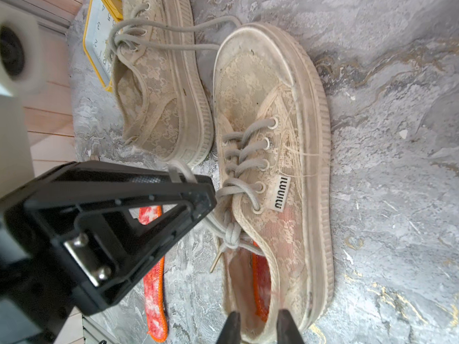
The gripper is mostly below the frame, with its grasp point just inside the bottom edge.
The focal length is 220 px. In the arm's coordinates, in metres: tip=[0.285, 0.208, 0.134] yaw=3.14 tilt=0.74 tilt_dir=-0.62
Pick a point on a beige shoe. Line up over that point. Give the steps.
Beige shoe: pixel (270, 220)
Spot straight below the gripper: (347, 252)
Offset right in the image ≈ -0.035 m
Offset up in the image ≈ 0.031 m
Image right, in the arm's axes = (cos(yaw), sin(yaw)) = (cos(3.14), sin(3.14)) = (-1.000, 0.002)
Image up, in the arm's axes = (-sin(yaw), cos(yaw)) = (-0.002, -1.000)
Move = offset right * image right + offset up * image up = -0.035 * (-1.000, 0.002) + 0.031 * (-0.002, -1.000) = (0.035, -0.031) m
Target = tip + move = (0.285, 0.208) + (0.035, -0.031) = (0.320, 0.177) m
Length of the move = sqrt(0.035^2 + (-0.031)^2) = 0.047 m
Lined up before the move (within 0.02 m)? 0.047 >= 0.02, so no
